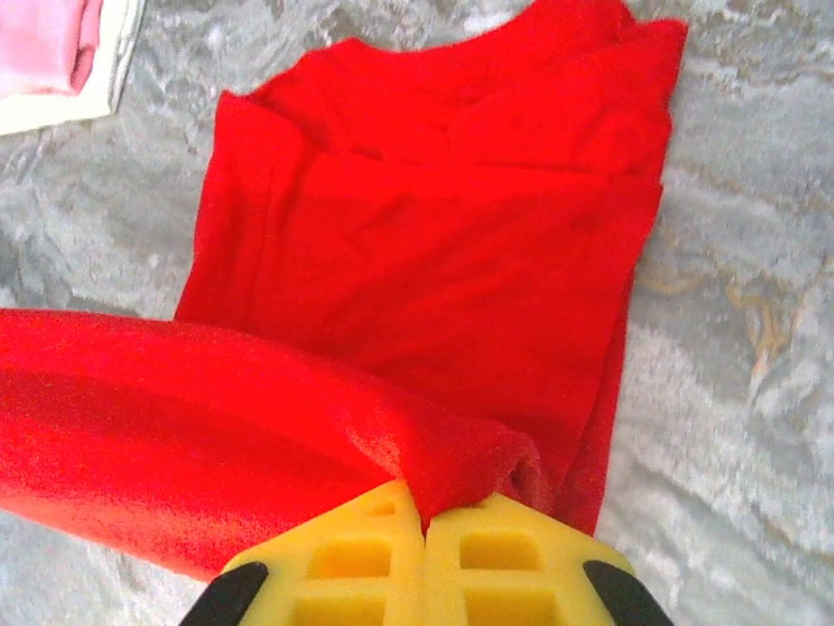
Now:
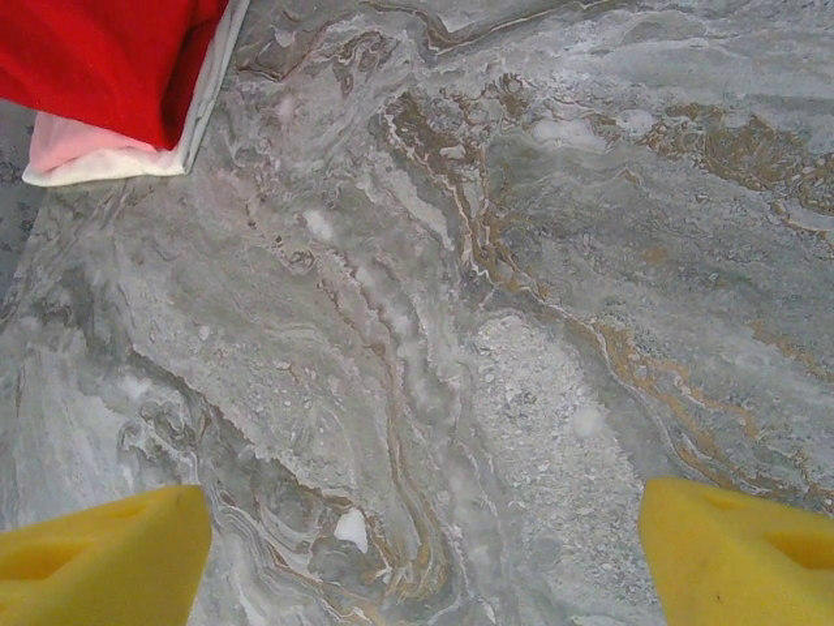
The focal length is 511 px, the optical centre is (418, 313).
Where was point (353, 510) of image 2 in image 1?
hidden
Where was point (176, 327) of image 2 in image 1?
[120, 263]
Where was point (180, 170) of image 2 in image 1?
[104, 110]
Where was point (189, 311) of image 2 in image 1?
[133, 244]
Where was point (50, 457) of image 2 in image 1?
out of view
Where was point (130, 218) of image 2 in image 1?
[51, 167]
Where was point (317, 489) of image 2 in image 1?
hidden
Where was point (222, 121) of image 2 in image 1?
[146, 58]
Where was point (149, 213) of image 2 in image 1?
[73, 158]
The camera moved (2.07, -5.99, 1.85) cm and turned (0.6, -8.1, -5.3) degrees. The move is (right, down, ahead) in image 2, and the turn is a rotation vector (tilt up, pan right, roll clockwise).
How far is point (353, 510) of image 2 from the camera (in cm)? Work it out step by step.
In image 1: hidden, so can't triangulate
Depth ~ 25.2 cm
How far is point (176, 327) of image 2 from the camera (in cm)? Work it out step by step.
In image 1: (120, 263)
Lens distortion: small
With the camera's turn undone = (120, 263) rotated by (-0.6, 8.1, 5.3) degrees = (215, 249)
Parallax in y = 249 - 327 = -78 px
Pixels from centre = 249 - 313 = -64 px
Depth = (focal length * move down - pixels from centre * move ahead) / parallax = (511 * (-5.99) - (-64) * 1.85) / (-78) = (-3060.89 - (-118.4)) / (-78) = -2942.49 / (-78) = 37.7 cm
